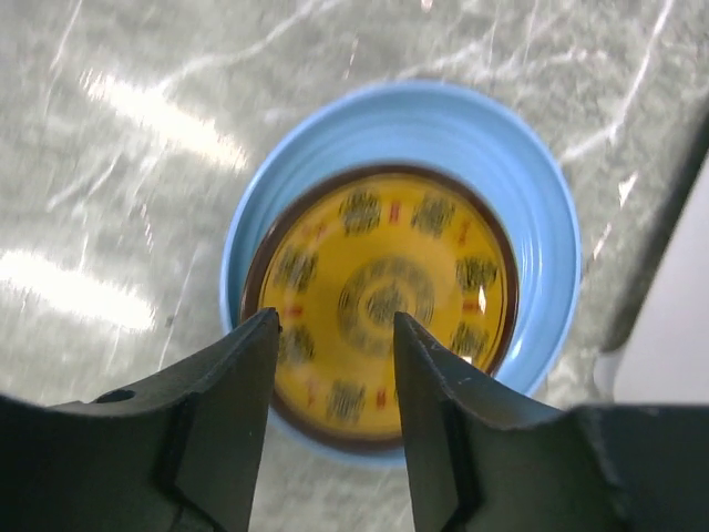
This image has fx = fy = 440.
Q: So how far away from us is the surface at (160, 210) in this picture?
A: Maybe 20.7 centimeters.
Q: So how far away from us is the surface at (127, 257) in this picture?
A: Maybe 20.6 centimeters.
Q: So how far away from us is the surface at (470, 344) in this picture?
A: Maybe 24.9 centimeters.
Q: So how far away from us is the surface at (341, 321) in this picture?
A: Maybe 22.6 centimeters.
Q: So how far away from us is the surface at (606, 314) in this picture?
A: Maybe 29.8 centimeters.
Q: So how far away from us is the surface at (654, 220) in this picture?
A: Maybe 29.7 centimeters.
